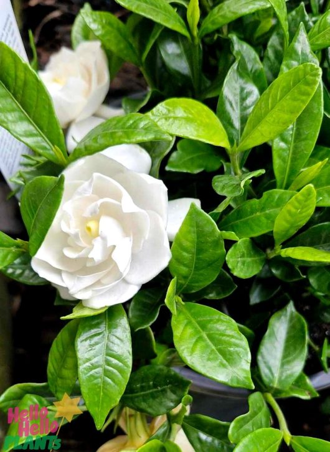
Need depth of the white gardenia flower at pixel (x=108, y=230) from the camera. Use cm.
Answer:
about 35.8 cm
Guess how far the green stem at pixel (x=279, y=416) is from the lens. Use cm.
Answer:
about 40.2 cm
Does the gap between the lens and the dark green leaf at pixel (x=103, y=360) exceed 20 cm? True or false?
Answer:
true
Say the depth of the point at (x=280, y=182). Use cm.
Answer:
about 39.4 cm
